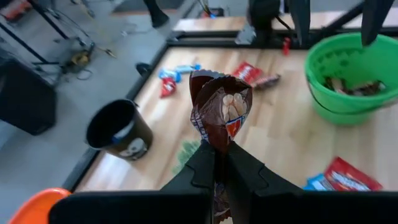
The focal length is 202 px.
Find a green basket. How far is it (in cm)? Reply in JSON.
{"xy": [349, 79], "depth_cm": 44.8}
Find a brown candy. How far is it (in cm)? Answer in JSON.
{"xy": [221, 111], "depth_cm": 9.4}
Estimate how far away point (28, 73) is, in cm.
218.5
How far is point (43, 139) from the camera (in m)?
2.098
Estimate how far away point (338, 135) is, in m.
0.422
